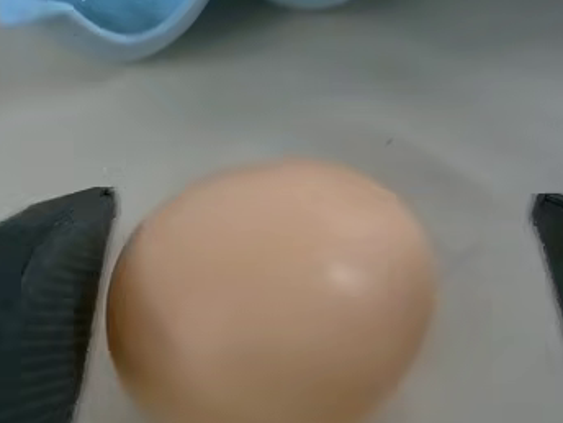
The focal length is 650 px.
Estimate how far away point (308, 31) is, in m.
0.158
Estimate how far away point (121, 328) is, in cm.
8.2
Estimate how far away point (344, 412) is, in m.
0.082
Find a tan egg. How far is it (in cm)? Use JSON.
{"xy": [274, 294], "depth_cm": 7.8}
